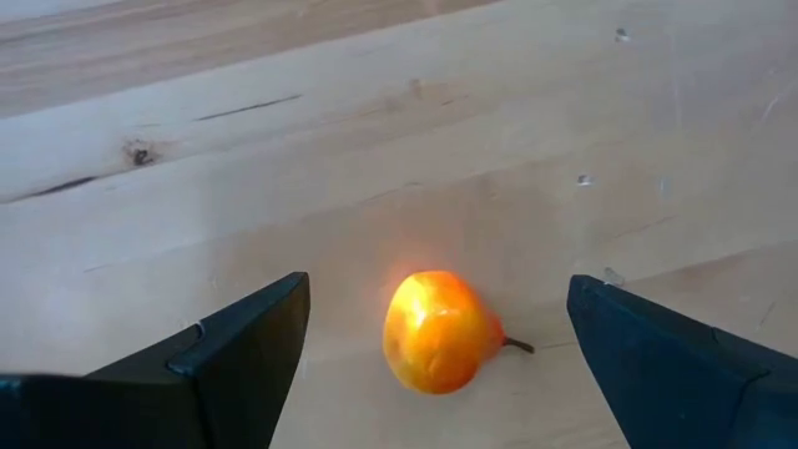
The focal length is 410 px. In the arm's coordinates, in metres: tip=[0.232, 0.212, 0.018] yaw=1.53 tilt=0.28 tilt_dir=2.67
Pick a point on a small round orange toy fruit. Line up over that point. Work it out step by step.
Small round orange toy fruit: pixel (444, 337)
Spot straight below the gripper: (438, 298)
Error right in the image ≈ -0.002 m
Error up in the image ≈ -0.006 m
Image right, in the arm's axes = (cos(yaw), sin(yaw)) = (cos(1.53), sin(1.53)) = (0.041, 0.999)
Image up, in the arm's axes = (-sin(yaw), cos(yaw)) = (-0.999, 0.041)
Move = error right × image right + error up × image up = -0.002 × (0.041, 0.999) + (-0.006) × (-0.999, 0.041) = (0.006, -0.002) m
New position = tip + move = (0.232, 0.212) + (0.006, -0.002) = (0.238, 0.210) m
Distance to move = √(0.006² + (-0.002)²) = 0.006 m
Lined up before moving (within 0.02 m)? 0.006 < 0.02, so yes
